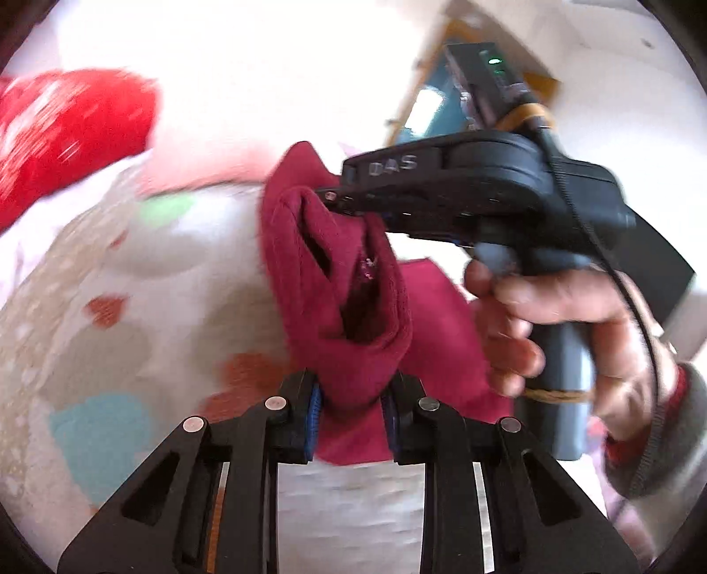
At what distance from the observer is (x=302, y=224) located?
0.358 ft

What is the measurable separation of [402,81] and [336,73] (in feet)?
1.69

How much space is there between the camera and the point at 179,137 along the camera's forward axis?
0.31 meters

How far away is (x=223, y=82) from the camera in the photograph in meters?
0.39

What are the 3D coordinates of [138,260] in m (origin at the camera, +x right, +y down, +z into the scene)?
(-0.232, -0.031, 0.233)

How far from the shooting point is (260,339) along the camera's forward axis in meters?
0.23

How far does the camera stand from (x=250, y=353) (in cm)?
21.7

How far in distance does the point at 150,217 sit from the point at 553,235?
40.5cm

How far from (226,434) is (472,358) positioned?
27.1 cm

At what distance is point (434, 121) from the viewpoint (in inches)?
103.58

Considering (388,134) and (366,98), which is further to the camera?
(388,134)

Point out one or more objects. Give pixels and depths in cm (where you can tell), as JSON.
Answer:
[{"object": "quilt", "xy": [88, 335]}, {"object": "dark red garment", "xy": [335, 282]}, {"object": "doorway", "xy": [424, 111], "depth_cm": 253.2}]

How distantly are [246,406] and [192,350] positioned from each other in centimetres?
6.6

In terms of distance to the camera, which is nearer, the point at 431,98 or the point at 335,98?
the point at 335,98

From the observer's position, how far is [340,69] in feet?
4.79

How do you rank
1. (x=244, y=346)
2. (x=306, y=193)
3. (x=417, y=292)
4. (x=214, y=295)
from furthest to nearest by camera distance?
(x=417, y=292)
(x=214, y=295)
(x=244, y=346)
(x=306, y=193)

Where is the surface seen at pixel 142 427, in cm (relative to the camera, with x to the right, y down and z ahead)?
(-14.2, 9.5, 12.8)

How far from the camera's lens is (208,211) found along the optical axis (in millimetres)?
338
